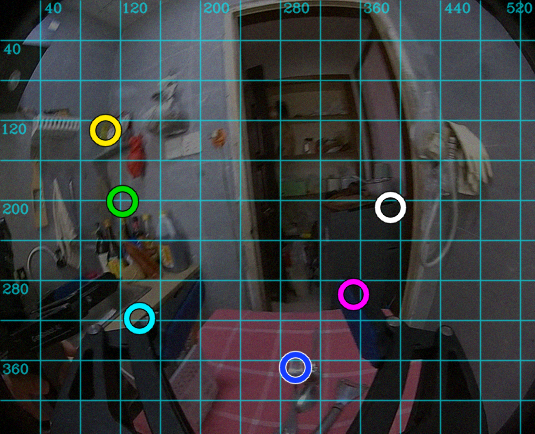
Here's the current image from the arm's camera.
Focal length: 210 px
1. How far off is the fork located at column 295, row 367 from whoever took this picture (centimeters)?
30.9
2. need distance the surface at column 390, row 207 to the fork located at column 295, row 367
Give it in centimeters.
101.8
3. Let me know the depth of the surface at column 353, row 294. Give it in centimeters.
9.3
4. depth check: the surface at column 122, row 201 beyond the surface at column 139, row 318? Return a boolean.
True
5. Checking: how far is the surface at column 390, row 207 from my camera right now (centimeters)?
101.5
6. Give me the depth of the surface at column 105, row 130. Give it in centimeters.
68.0
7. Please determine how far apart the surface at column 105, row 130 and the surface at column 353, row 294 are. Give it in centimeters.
113.0
